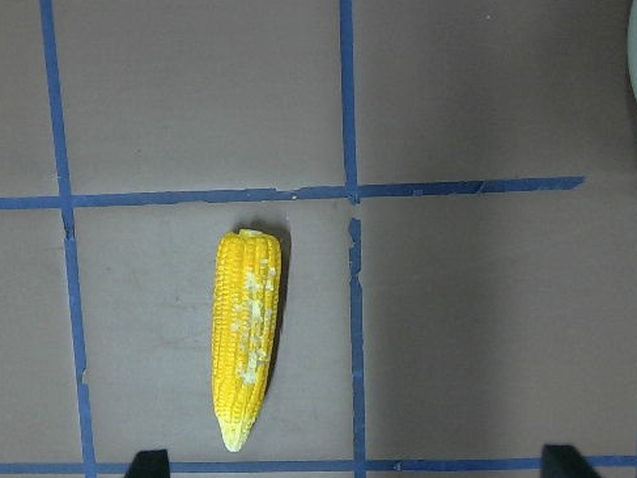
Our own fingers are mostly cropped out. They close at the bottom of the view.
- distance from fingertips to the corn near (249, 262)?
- 30.7 centimetres.
